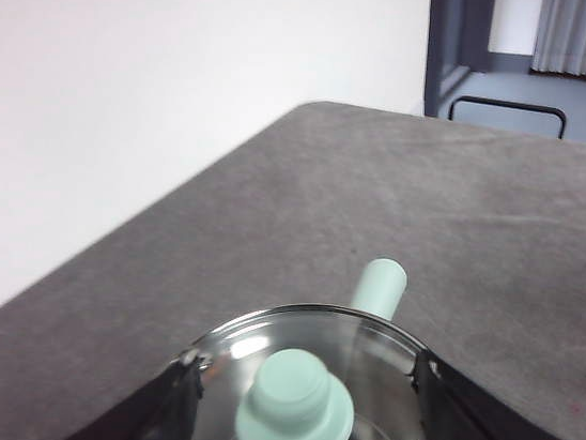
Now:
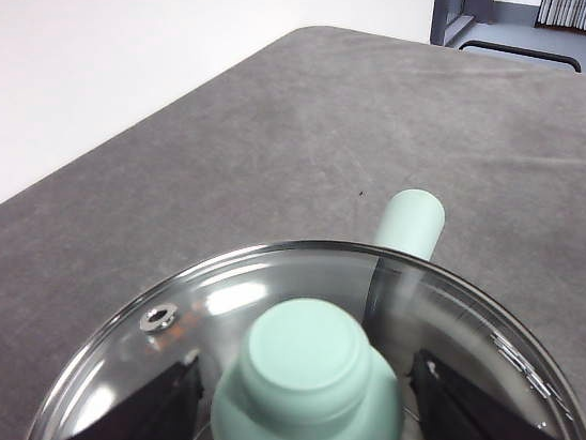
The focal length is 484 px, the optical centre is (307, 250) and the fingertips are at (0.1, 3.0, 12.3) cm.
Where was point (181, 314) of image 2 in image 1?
[215, 359]
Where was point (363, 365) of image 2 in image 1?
[323, 387]
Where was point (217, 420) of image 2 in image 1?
[240, 424]
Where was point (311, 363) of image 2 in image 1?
[293, 387]
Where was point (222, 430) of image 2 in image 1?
[243, 430]
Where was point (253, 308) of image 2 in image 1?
[262, 354]
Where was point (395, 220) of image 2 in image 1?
[365, 285]
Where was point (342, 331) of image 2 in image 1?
[313, 369]
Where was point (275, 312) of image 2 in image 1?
[274, 357]
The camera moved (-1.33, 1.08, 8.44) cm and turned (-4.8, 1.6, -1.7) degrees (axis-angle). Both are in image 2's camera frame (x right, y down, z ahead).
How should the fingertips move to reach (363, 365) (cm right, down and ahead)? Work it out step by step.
Same point in image 1: (323, 387)
Lens distortion: small
Corrected for the turn = (323, 387) rotated by (4.8, -1.6, 1.7) degrees = (306, 344)
Disparity in x = 306 − 363 = -57 px
Pixels from centre = 306 − 307 = -1 px
Depth = (focal length × move right − pixels from centre × move ahead) / disparity = (484 × (-1.33) − (-1) × 8.44) / (-57) = (-643.72 − (-8.44)) / (-57) = -635.28 / (-57) = 11.1 cm
Right of the camera = (x − centre x) × depth / focal length = (363 − 307) × 11.1 / 484 = 1.3 cm
Down from the camera = (y − centre y) × depth / focal length = (365 − 250) × 11.1 / 484 = 2.6 cm
Offset = (right, down, depth) − fingertips = (1.3, 2.6, 11.1) − (0.1, 3.0, 12.3) = (1.2, -0.4, -1.2) cm
Would closing now pinch that exact spot? yes
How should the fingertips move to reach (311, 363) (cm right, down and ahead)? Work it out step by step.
Same point in image 1: (293, 387)
Lens distortion: small
Corrected for the turn = (293, 387) rotated by (4.8, -1.6, 1.7) degrees = (276, 344)
Disparity in x = 276 − 311 = -35 px
Pixels from centre = 276 − 307 = -31 px
Depth = (focal length × move right − pixels from centre × move ahead) / disparity = (484 × (-1.33) − (-31) × 8.44) / (-35) = (-643.72 − (-261.64)) / (-35) = -382.08 / (-35) = 10.9 cm
Right of the camera = (x − centre x) × depth / focal length = (311 − 307) × 10.9 / 484 = 0.1 cm
Down from the camera = (y − centre y) × depth / focal length = (363 − 250) × 10.9 / 484 = 2.5 cm
Offset = (right, down, depth) − fingertips = (0.1, 2.5, 10.9) − (0.1, 3.0, 12.3) = (0.0, -0.5, -1.4) cm
Would closing now pinch that exact spot? yes
